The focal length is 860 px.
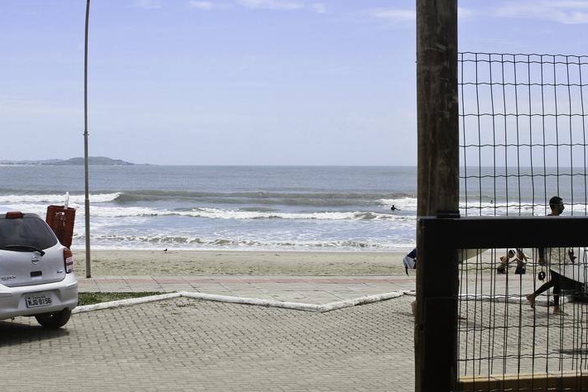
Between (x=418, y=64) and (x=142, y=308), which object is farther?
(x=142, y=308)

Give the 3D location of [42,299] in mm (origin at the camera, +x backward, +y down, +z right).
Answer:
(-10513, 1279, -3095)

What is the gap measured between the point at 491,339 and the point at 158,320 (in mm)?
7674

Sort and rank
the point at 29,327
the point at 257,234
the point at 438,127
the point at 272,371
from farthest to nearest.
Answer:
the point at 257,234, the point at 29,327, the point at 272,371, the point at 438,127

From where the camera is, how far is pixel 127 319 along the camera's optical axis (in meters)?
12.0

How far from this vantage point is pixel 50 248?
427 inches

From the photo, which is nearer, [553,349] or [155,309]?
[553,349]

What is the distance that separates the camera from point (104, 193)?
65.6 meters

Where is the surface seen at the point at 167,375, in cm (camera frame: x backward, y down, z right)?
(-877, 184, -130)

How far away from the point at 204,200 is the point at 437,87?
54.2 m

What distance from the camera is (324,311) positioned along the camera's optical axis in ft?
42.6

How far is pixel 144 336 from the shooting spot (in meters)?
10.9

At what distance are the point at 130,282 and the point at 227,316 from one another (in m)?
4.55

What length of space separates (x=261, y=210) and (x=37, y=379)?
137 feet

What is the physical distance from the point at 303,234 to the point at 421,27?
32.5 metres

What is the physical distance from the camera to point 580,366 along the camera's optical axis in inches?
182

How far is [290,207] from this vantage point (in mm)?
53106

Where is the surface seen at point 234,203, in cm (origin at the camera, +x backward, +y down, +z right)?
(-5519, 51, -380)

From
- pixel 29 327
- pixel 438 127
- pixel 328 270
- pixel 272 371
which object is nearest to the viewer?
pixel 438 127

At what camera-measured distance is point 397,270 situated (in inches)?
845

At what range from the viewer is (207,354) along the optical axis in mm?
9848

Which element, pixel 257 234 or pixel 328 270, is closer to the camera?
pixel 328 270

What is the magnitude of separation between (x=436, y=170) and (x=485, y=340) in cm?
605
